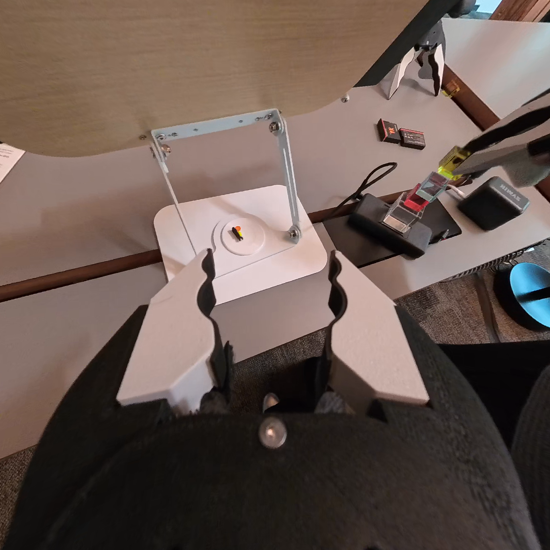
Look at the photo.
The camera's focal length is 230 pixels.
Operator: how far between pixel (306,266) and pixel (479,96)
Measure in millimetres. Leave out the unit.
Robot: 680
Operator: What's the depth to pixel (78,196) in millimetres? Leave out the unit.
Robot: 327
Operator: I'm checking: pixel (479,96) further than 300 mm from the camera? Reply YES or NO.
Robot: YES.
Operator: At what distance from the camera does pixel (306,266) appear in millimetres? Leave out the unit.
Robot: 341
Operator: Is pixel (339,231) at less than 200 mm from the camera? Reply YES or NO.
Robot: NO.
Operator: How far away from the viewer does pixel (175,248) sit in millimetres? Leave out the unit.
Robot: 317
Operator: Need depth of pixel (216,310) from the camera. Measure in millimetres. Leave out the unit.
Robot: 298
